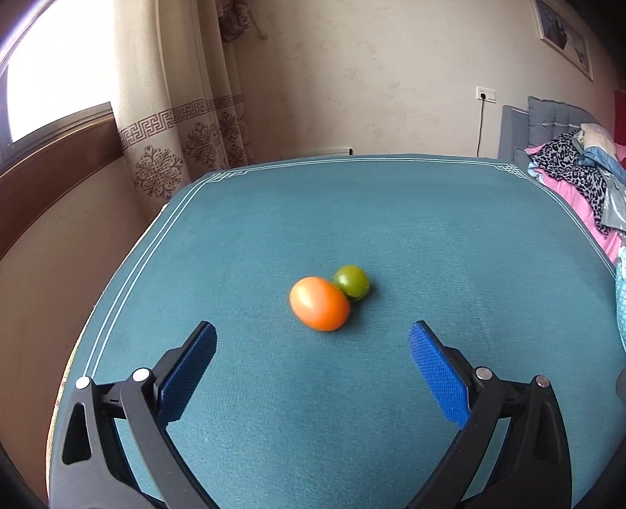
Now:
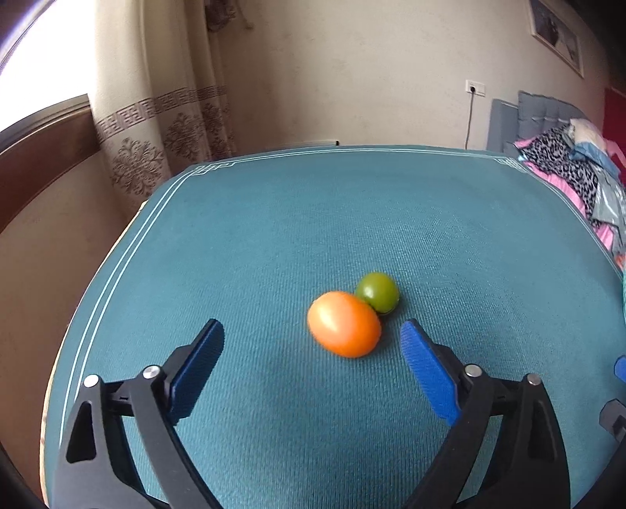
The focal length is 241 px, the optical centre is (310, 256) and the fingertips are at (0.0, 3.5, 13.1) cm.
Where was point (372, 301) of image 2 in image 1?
[345, 287]
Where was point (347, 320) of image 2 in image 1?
[319, 298]
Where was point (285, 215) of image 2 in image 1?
[286, 218]
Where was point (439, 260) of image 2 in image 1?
[417, 258]
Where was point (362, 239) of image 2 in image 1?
[350, 239]
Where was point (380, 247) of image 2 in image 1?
[364, 246]
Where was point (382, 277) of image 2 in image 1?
[355, 267]
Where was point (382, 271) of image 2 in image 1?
[361, 265]
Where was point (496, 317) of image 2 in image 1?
[465, 309]
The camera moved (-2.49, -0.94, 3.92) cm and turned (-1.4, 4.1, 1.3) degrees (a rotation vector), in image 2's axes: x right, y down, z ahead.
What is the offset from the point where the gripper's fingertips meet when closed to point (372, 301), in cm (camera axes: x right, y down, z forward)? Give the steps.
In image 1: (345, 287)
Lens distortion: small
Without the rotation = (345, 287) rotated by (1.4, -4.1, -1.3) degrees = (328, 280)
Parallax in x = 328 - 372 = -44 px
Pixels from centre = 328 - 310 = 18 px
Depth = (focal length · move right - pixels from centre · move ahead) / parallax = (241 · (-2.49) - 18 · 3.92) / (-44) = (-600.09 - 70.56) / (-44) = -670.65 / (-44) = 15.2 cm
Right of the camera = (x - centre x) · depth / focal length = (372 - 310) · 15.2 / 241 = 3.9 cm
Down from the camera = (y - centre y) · depth / focal length = (301 - 256) · 15.2 / 241 = 2.8 cm
Offset = (right, down, depth) - fingertips = (3.9, 2.8, 15.2) - (0.0, 3.5, 13.1) = (3.9, -0.7, 2.1) cm
Between the fingers? no
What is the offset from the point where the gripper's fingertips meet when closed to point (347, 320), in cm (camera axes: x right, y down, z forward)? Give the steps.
In image 1: (319, 298)
Lens distortion: small
Without the rotation = (319, 298) rotated by (1.4, -4.1, -1.3) degrees = (303, 292)
Parallax in x = 303 - 347 = -44 px
Pixels from centre = 303 - 310 = -7 px
Depth = (focal length · move right - pixels from centre · move ahead) / parallax = (241 · (-2.49) - (-7) · 3.92) / (-44) = (-600.09 - (-27.44)) / (-44) = -572.65 / (-44) = 13.0 cm
Right of the camera ≈ 2.1 cm
Down from the camera ≈ 3.6 cm
Offset = (right, down, depth) - fingertips = (2.1, 3.6, 13.0) - (0.0, 3.5, 13.1) = (2.1, 0.1, -0.1) cm
Between the fingers? maybe
